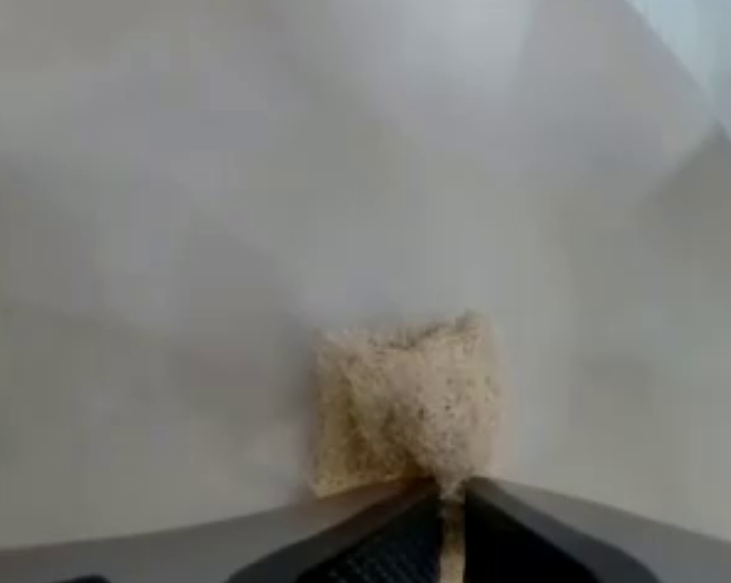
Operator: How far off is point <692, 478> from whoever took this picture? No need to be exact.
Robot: Point <692, 478> sits about 6 inches away.
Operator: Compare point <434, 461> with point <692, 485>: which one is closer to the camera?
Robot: Should be point <434, 461>.
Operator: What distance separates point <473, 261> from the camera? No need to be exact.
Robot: 8 inches, roughly.
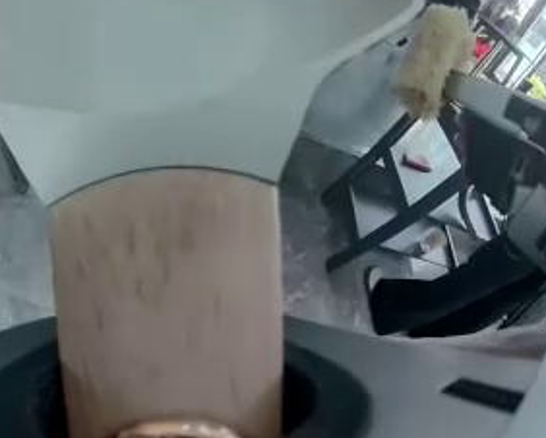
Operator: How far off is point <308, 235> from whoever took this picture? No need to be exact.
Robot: Point <308, 235> sits about 54 inches away.
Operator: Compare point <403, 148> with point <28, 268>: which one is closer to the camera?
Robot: Should be point <28, 268>.
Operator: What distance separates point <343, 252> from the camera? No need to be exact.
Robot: 49 inches, roughly.
